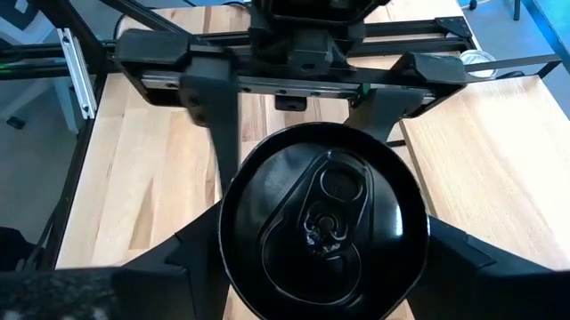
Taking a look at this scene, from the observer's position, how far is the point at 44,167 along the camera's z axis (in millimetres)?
1425

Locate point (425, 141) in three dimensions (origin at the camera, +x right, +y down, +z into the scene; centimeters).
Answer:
(15.5, -2.1, 33.3)

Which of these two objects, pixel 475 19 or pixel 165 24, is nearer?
pixel 165 24

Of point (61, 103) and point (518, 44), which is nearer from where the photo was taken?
point (61, 103)

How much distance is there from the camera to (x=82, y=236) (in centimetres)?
43.4

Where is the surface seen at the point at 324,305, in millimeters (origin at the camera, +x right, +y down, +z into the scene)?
(8, 35, 68)

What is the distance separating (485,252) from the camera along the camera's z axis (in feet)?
0.217

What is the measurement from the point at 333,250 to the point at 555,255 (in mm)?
326

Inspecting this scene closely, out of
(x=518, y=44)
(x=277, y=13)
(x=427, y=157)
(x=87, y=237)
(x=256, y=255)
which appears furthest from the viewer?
(x=518, y=44)

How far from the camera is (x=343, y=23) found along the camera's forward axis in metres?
0.147

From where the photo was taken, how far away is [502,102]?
355 mm

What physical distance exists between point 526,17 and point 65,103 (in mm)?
2842

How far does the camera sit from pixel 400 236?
7.7 centimetres

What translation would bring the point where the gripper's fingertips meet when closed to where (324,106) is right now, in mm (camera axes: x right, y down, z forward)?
(52, -118, 429)

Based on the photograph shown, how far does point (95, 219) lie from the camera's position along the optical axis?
1.462 feet

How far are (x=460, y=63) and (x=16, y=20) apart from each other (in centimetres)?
143.8

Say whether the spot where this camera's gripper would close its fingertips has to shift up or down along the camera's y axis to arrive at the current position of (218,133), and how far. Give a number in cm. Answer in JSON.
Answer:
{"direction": "up", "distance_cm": 3.2}

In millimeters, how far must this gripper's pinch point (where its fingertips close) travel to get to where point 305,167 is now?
36

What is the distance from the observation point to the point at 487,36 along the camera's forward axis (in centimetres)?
179.5

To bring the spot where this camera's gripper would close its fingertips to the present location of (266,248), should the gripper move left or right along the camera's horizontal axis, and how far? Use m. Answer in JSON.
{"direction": "left", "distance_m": 0.017}

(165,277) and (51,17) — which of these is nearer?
(165,277)

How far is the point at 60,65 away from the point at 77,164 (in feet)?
0.766

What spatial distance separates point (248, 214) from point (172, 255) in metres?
0.022

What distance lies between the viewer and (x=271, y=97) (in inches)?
21.46

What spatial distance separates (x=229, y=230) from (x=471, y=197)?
11.87 inches

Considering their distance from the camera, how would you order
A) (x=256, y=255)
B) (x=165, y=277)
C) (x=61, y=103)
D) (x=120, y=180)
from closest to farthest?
(x=165, y=277) → (x=256, y=255) → (x=120, y=180) → (x=61, y=103)

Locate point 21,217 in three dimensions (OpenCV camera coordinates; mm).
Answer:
(-1231, 264, 1308)
